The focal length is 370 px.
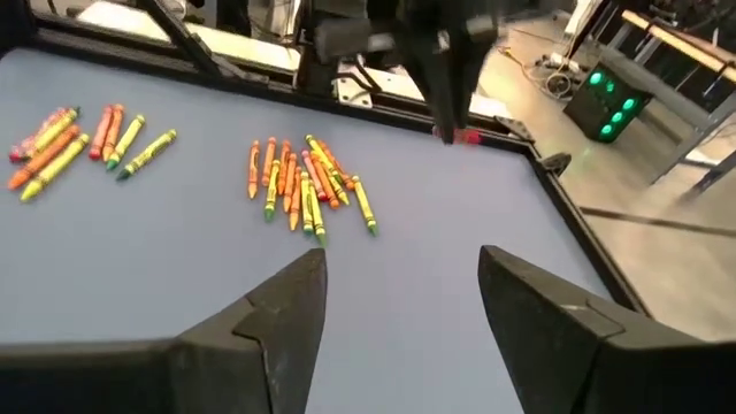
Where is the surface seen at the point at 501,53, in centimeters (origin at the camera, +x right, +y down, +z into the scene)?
(149.9, -166.2, 410.5)

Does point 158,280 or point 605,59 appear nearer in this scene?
point 158,280

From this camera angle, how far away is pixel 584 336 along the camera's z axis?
62 millimetres

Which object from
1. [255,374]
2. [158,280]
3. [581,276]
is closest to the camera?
[255,374]

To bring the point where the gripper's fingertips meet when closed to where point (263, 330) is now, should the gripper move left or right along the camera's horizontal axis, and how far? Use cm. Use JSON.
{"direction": "left", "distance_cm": 2.7}

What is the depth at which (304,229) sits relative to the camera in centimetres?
37.0

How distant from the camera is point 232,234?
0.346 metres

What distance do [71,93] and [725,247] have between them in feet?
11.151

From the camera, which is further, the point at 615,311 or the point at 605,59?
the point at 605,59

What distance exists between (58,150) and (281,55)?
365mm

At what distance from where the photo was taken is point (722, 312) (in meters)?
1.927

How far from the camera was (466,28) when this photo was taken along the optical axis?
25.0 centimetres

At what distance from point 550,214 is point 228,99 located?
47.2 cm

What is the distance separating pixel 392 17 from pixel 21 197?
1.097 ft

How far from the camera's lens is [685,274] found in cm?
208.6

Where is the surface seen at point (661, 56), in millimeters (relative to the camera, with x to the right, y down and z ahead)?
(2401, -1193, 3003)

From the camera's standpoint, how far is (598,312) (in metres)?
0.066

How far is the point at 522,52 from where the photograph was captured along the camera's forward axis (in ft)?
13.635

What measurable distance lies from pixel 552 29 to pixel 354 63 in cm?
549.3

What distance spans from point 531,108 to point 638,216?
4.156ft

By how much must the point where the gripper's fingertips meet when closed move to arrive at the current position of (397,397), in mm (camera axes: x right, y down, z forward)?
(13, 129, 174)

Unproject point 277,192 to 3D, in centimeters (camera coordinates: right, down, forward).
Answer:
(-9.4, -1.2, 39.8)

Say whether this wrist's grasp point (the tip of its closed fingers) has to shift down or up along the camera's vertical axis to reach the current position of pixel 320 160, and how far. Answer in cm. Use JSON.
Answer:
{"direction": "up", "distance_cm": 7.1}

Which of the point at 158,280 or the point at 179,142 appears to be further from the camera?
the point at 179,142

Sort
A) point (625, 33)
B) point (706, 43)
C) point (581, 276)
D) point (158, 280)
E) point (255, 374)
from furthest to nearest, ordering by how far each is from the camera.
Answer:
point (625, 33) → point (706, 43) → point (581, 276) → point (158, 280) → point (255, 374)

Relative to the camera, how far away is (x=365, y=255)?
37.5 centimetres

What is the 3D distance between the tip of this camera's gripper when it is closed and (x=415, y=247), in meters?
0.299
